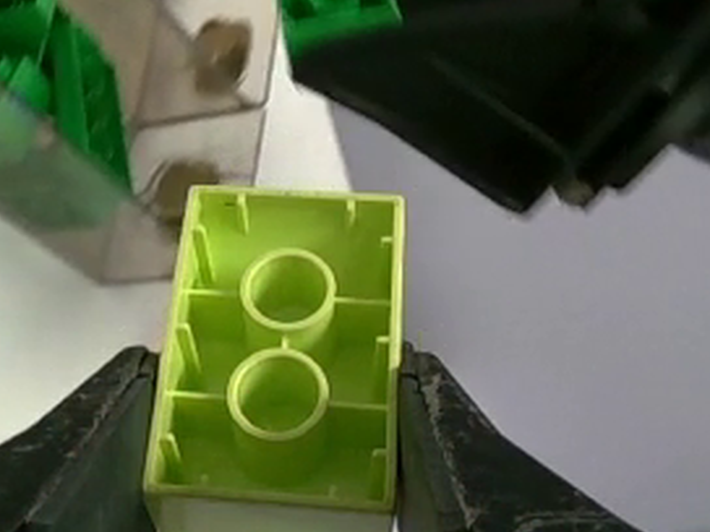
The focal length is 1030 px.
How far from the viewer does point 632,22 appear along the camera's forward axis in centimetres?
26.1

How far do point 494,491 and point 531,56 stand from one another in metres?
0.20

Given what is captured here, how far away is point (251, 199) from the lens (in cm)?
14.8

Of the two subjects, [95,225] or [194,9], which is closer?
[95,225]

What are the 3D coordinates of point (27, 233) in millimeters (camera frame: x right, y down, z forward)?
(-127, -13, 393)

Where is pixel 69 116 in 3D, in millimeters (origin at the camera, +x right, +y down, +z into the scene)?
(-101, -53, 357)

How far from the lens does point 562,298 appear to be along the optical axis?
0.76 meters

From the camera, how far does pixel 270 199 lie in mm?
148

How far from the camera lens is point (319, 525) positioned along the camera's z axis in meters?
0.13

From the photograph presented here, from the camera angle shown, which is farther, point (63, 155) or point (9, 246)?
point (9, 246)

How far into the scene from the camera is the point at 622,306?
751 mm

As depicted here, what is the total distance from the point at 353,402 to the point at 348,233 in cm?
2.9

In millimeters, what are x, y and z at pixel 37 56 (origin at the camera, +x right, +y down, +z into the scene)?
(-112, -74, 356)

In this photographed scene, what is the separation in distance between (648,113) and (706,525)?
2.065 feet

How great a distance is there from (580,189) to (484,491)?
0.21 meters

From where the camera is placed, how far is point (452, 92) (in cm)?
28.2

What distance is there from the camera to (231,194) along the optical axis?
14.8 centimetres

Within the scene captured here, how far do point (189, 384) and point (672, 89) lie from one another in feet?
0.60

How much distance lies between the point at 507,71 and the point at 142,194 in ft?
0.68

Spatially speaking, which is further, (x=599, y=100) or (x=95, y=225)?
(x=95, y=225)

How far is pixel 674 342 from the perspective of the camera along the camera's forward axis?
754 millimetres

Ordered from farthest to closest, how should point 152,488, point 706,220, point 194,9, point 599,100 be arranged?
point 706,220
point 194,9
point 599,100
point 152,488

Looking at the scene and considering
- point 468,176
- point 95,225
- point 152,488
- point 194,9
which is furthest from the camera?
point 194,9
